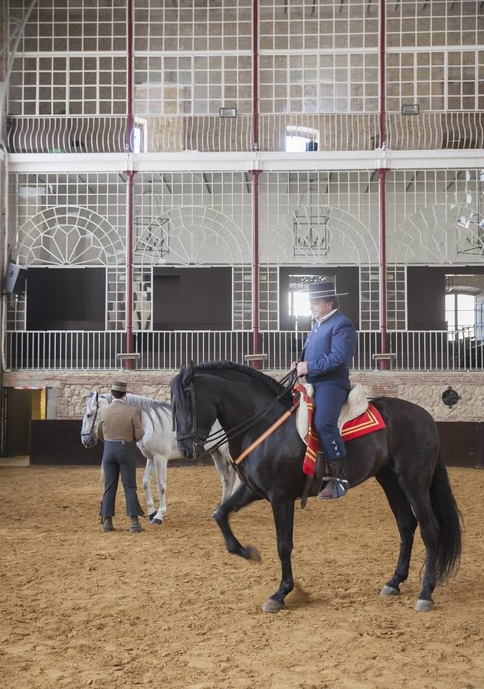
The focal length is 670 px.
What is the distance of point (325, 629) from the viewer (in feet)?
15.0

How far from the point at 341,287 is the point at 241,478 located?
17.0 metres

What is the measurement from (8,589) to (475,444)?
12.2m

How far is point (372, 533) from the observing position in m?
8.25

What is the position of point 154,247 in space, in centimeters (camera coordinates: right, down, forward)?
(-243, -268, 1855)

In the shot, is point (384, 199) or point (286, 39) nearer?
point (384, 199)

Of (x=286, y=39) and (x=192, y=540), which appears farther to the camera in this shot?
(x=286, y=39)

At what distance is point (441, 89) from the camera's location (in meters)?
20.3

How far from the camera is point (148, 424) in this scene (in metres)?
9.50

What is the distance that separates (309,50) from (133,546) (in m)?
14.4

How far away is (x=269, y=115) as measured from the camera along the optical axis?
18.1m

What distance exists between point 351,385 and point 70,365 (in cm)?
1443

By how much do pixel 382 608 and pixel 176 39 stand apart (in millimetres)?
18433

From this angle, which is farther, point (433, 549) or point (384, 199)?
point (384, 199)

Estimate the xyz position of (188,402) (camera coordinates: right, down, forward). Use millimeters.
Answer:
(-416, 445, 5160)

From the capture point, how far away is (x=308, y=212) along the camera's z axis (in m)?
20.5

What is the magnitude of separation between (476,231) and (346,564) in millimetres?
15762

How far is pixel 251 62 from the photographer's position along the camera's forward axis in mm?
19688

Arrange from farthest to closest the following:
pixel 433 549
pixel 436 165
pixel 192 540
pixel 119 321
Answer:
pixel 119 321 → pixel 436 165 → pixel 192 540 → pixel 433 549

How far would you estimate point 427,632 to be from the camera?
450 cm

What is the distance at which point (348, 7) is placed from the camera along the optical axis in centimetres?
1864

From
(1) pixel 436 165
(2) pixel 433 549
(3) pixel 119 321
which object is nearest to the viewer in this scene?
(2) pixel 433 549

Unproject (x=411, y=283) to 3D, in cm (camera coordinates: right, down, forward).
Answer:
(555, -199, 2191)
